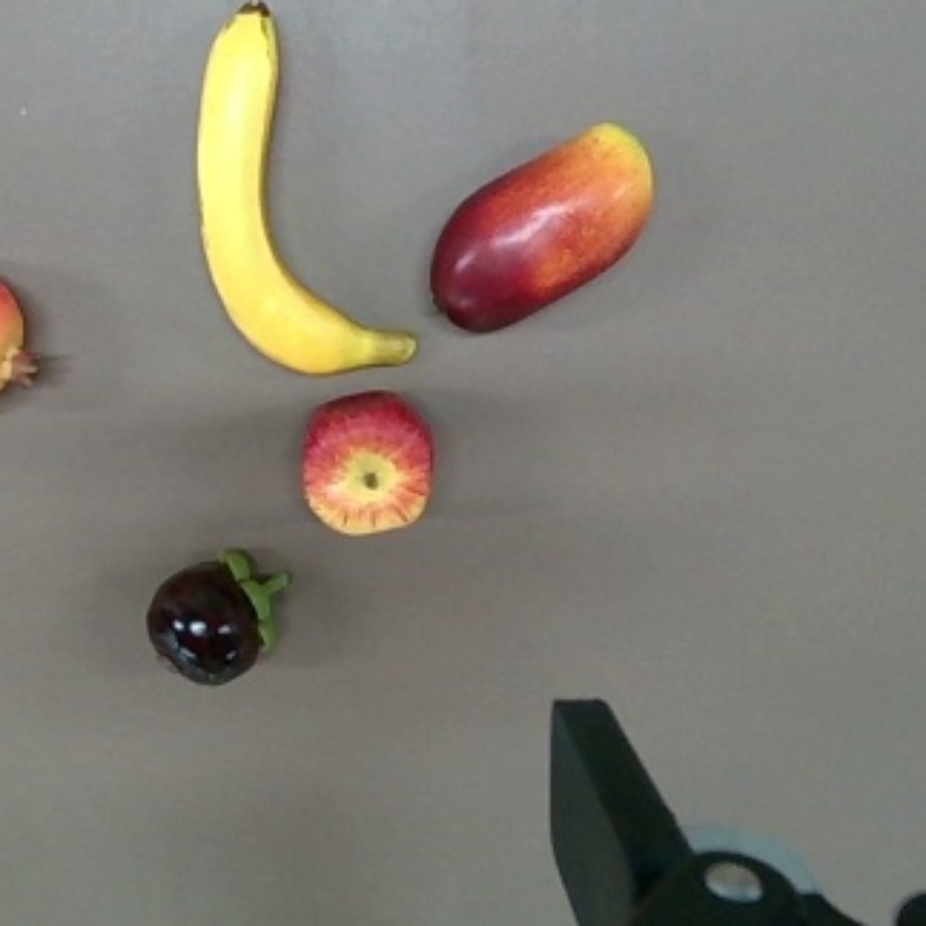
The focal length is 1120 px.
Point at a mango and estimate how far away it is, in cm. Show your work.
Position in the image: (540, 222)
Edge pixels: (434, 295), (648, 167)
Size in pixels = √((648 − 434)² + (295 − 167)²) = 249 px
Real size ≈ 11.5 cm
Distance = focal length × real size ÷ size in pixels = 1120 × 11.5 ÷ 249 = 51.7 cm
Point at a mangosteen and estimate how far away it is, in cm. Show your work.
Position in the image: (210, 620)
Edge pixels: (183, 676), (246, 557)
Size in pixels = √((246 − 183)² + (676 − 557)²) = 135 px
Real size ≈ 6.7 cm
Distance = focal length × real size ÷ size in pixels = 1120 × 6.7 ÷ 135 = 55.6 cm
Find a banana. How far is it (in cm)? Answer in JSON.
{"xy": [250, 204], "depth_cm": 53.6}
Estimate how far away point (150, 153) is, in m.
0.564
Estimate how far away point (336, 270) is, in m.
0.569
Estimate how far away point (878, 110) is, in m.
0.544
